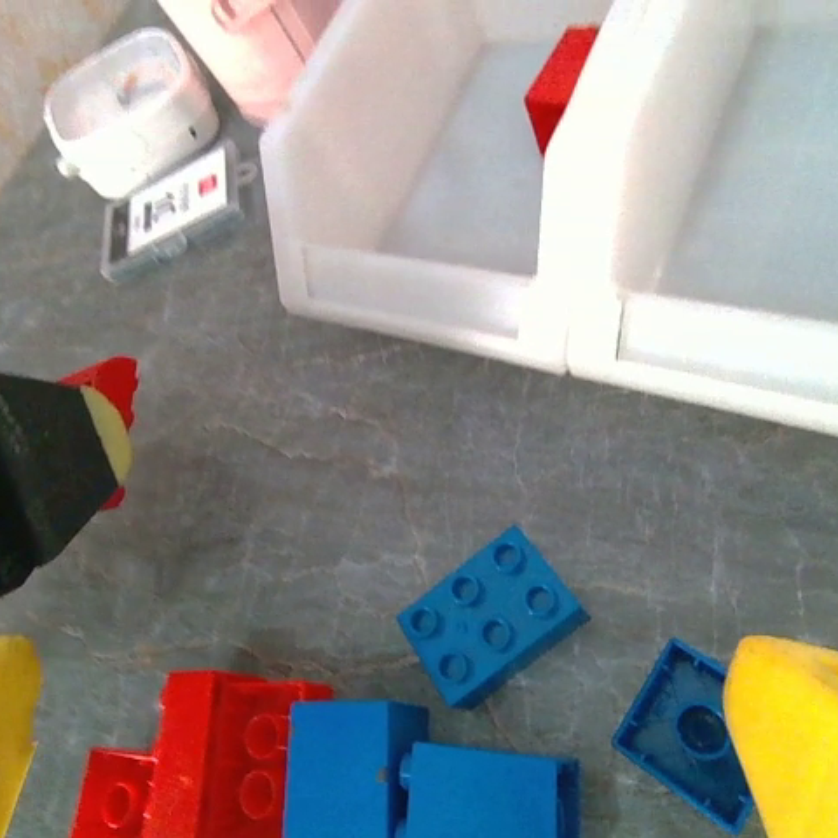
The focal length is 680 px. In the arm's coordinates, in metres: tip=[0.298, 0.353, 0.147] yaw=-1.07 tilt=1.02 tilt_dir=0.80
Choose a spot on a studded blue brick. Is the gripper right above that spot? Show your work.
Studded blue brick: at (501, 610)
Where the gripper would land: (579, 727)
Error right in the picture ~ -0.014 m
Error up in the picture ~ 0.031 m
Picture right, in the arm's axes = (cos(yaw), sin(yaw)) = (cos(-1.07), sin(-1.07)) = (0.480, -0.877)
Picture up, in the arm's axes = (-sin(yaw), cos(yaw)) = (0.877, 0.480)
Move = error right * picture right + error up * picture up = -0.014 * (0.480, -0.877) + 0.031 * (0.877, 0.480) = (0.020, 0.027) m
Target = tip + move = (0.298, 0.353) + (0.020, 0.027) = (0.318, 0.380) m
Distance to move = sqrt(0.020**2 + 0.027**2) = 0.034 m
Lined up (within 0.02 m)? 0.034 >= 0.02, so no
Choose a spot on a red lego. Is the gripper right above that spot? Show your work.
Red lego: at (552, 91)
Where the gripper would land: (579, 727)
Error right in the picture ~ 0.028 m, after correcting for the viewing angle (in raw pixels, the point is left of the landing spot)
Error up in the picture ~ 0.212 m
Picture right, in the arm's axes = (cos(yaw), sin(yaw)) = (cos(-1.07), sin(-1.07)) = (0.480, -0.877)
Picture up, in the arm's axes = (-sin(yaw), cos(yaw)) = (0.877, 0.480)
Move = error right * picture right + error up * picture up = 0.028 * (0.480, -0.877) + 0.212 * (0.877, 0.480) = (0.199, 0.077) m
Target = tip + move = (0.298, 0.353) + (0.199, 0.077) = (0.497, 0.430) m
Distance to move = sqrt(0.199**2 + 0.077**2) = 0.213 m
Lined up (within 0.02 m)? 0.213 >= 0.02, so no
